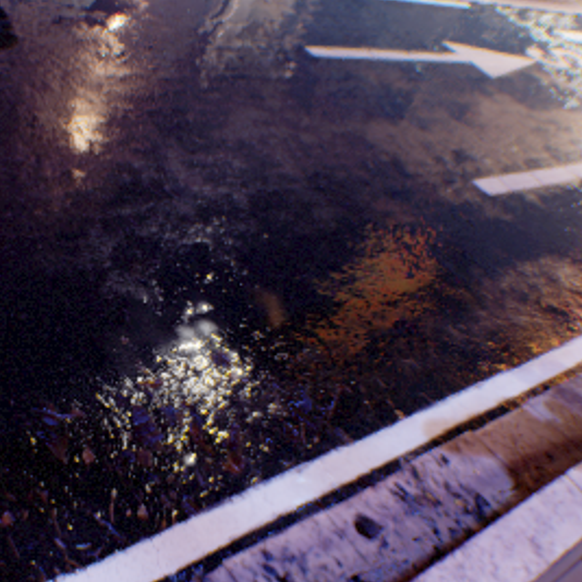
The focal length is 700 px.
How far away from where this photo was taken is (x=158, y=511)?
2.41 m

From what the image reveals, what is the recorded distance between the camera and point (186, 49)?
5762mm

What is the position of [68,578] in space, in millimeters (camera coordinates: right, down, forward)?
(-702, 916, 2057)

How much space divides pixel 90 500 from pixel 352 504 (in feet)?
3.57

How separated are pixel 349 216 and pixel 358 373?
1495 millimetres

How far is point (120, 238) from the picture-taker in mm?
3504

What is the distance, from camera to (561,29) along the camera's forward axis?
1267 centimetres

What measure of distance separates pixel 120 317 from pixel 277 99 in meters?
3.19

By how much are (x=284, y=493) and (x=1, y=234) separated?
1.75m

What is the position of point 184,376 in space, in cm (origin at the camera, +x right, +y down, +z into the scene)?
(-47, 37, 298)

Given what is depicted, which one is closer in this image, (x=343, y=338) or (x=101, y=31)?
(x=343, y=338)

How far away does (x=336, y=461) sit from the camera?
9.92ft

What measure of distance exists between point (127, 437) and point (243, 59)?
4295 mm

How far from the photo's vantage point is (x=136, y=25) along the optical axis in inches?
225

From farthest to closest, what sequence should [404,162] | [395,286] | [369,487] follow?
[404,162], [395,286], [369,487]

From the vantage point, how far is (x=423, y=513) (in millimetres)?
3007

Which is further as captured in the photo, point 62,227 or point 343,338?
point 343,338

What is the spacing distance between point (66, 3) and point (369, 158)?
8.74 feet

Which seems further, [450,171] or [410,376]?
[450,171]

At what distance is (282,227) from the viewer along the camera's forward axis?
14.1 ft

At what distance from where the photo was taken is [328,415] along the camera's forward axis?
322 centimetres

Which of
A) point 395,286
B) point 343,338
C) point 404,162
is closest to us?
point 343,338

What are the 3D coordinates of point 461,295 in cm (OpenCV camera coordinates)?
(98, 5, 460)
